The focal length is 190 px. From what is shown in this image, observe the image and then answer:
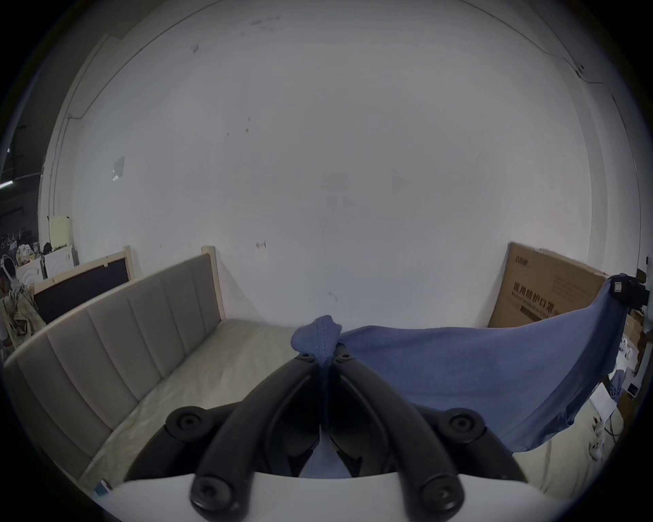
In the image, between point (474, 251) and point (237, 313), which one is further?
point (237, 313)

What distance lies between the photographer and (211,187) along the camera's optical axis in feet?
2.591

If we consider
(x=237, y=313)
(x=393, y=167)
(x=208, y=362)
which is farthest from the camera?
(x=237, y=313)

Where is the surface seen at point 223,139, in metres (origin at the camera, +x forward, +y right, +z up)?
(0.727, -0.501, 0.593)

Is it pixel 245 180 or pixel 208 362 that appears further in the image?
pixel 245 180

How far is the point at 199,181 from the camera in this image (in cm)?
78.7

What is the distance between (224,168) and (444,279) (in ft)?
3.813

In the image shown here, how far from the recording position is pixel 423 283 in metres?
0.814

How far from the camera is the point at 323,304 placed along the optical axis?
881 millimetres

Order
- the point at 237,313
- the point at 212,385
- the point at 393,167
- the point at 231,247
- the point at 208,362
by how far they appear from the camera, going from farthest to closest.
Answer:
the point at 237,313, the point at 231,247, the point at 393,167, the point at 208,362, the point at 212,385

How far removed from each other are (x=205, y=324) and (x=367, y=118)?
1.167 meters

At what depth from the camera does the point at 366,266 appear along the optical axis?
2.687ft

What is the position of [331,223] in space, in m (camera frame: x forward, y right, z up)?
(0.788, 0.019, 0.159)

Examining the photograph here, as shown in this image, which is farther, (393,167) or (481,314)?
(481,314)

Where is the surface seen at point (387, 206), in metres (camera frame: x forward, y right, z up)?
(0.748, 0.249, 0.226)

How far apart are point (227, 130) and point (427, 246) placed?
1082mm

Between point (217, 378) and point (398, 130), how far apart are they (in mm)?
1182

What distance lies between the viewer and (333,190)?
75.4cm

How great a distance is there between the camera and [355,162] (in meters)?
0.716

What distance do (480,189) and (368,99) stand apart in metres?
0.643

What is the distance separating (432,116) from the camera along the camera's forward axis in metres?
0.612

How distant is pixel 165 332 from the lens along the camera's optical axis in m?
0.510

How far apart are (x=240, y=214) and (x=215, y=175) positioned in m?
0.249
